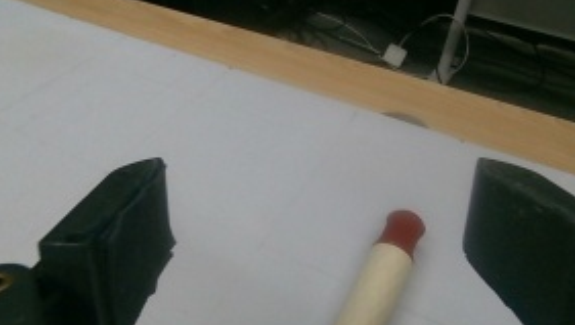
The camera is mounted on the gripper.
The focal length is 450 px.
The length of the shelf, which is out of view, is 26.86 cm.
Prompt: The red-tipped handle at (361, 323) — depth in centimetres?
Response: Around 19.5 centimeters.

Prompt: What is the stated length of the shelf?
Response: The stated length of the shelf is 26.86 cm.

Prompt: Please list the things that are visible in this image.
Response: The image shows two dark gripper fingers, a pale rod with a red end, a white surface with a wood-coloured border, some cables and a small white object attached to a cable.

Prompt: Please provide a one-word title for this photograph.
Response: Workspace

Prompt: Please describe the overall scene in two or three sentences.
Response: Two dark gripper fingers extend over a pale surface with a light wood-coloured border. Between them, near the bottom of the view, lies a cream-coloured rod with a red end. Beyond the border is a dark area containing some cables.

